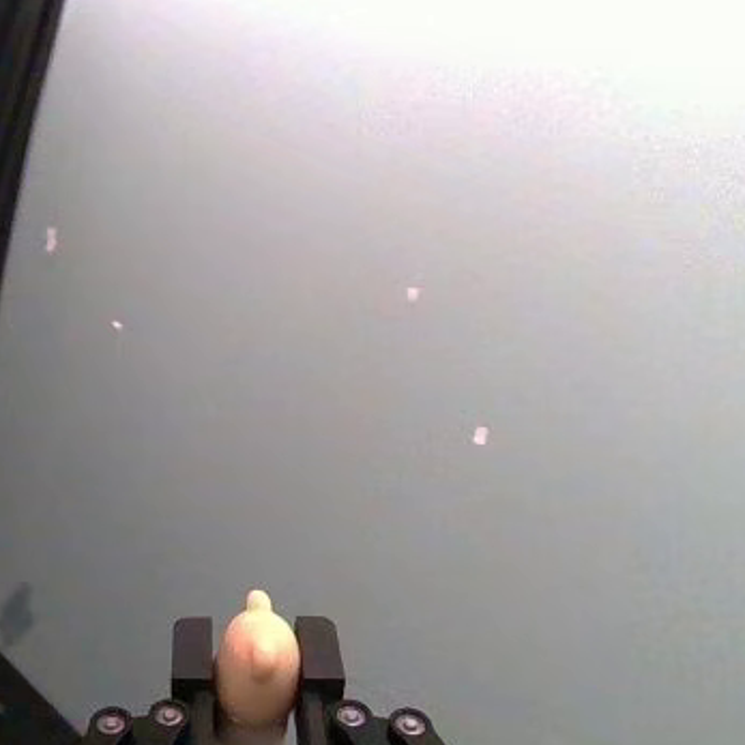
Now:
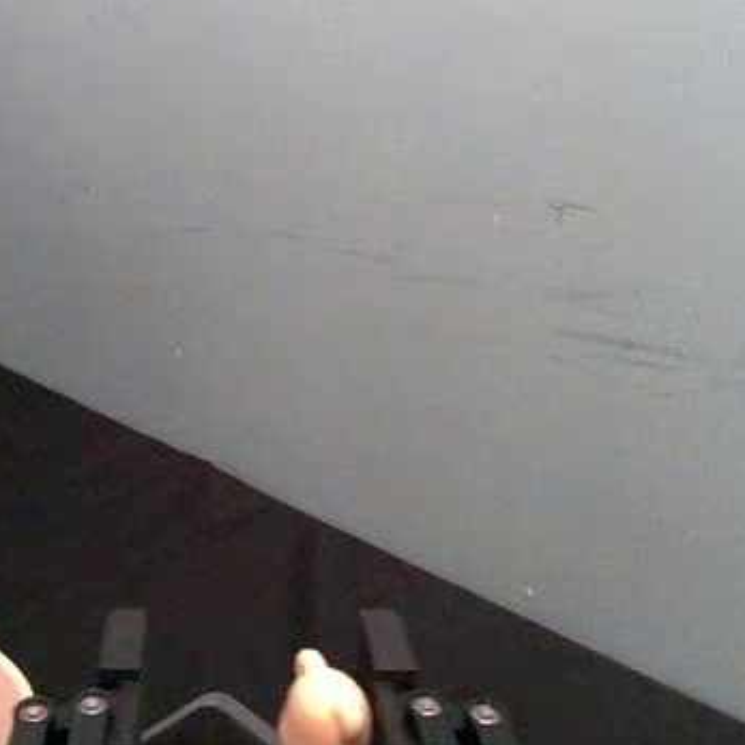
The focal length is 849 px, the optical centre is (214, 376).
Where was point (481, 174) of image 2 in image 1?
[548, 693]
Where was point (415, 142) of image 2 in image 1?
[491, 641]
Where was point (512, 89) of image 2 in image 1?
[586, 629]
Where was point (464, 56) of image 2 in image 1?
[547, 585]
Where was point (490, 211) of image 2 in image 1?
[552, 730]
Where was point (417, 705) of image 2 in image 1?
on the gripper
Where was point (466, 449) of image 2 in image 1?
out of view
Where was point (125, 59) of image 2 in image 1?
[240, 470]
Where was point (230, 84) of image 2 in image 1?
[330, 528]
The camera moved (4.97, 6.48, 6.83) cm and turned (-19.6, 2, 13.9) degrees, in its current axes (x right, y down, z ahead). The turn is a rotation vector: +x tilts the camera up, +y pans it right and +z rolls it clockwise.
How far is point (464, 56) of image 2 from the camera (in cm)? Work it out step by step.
In image 1: (547, 585)
Lens distortion: small
Corrected for the turn = (547, 585) rotated by (19.6, -2, -13.9) degrees = (515, 212)
Shift in y = 212 − 56 = 156 px
Pixels from centre = 212 − 376 = -164 px
Depth = (focal length × move down − pixels from centre × move ahead) ÷ shift = (849 × 6.48 − (-164) × 6.83) ÷ 156 = (5501.52 − (-1120.12)) ÷ 156 = 6621.64 ÷ 156 = 42.4 cm
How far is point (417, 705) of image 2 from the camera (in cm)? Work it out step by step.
In image 1: it moves with the camera, so can't triangulate
Estimated depth ≈ 13.8 cm
